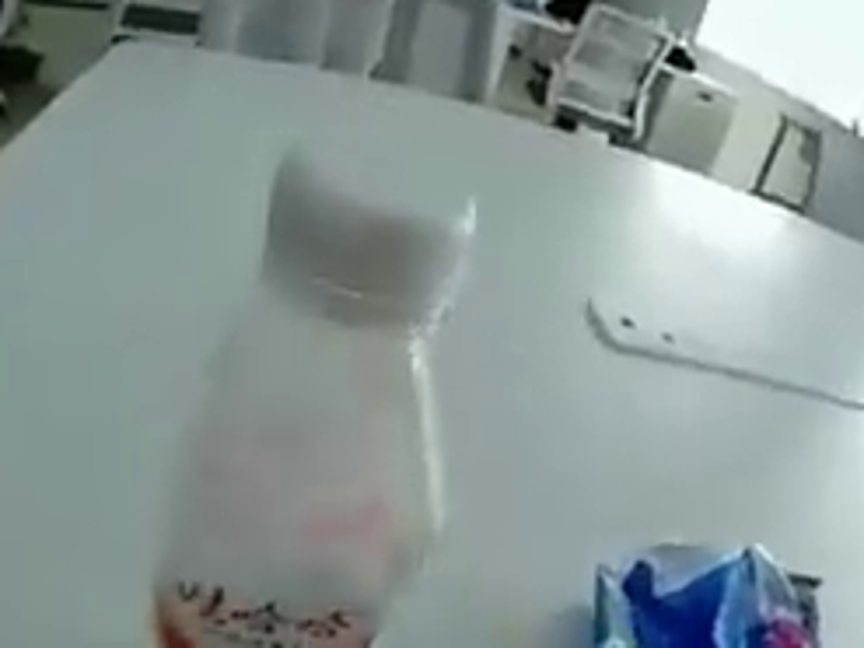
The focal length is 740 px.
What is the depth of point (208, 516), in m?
0.127
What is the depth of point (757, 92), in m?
3.255
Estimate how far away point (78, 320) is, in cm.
36.2
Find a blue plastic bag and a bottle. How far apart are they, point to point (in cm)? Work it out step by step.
Blue plastic bag: at (708, 635), depth ~ 23.6 cm
Bottle: at (302, 520), depth ~ 12.6 cm
Difference across the image ~ 15.5 cm
Depth difference = 23.6 - 12.6 = 11.0 cm
Distance = sqrt(difference across the image**2 + depth difference**2) = sqrt(15.5**2 + 11.0**2) = 19.0 cm
